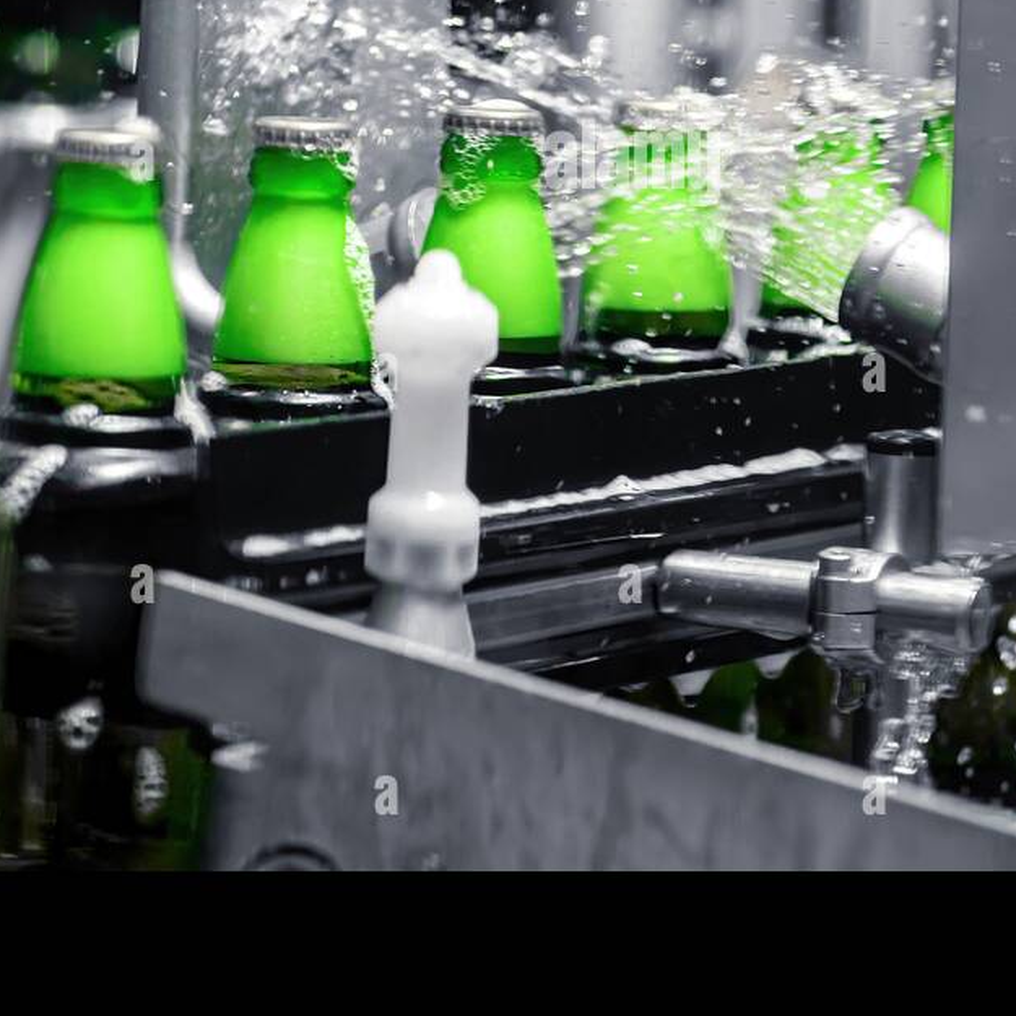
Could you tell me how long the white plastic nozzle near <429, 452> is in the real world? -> approximately 9.9 cm
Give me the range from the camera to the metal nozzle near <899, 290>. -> approximately 108.4 cm
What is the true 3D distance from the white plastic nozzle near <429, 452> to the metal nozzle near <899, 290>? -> approximately 12.9 cm
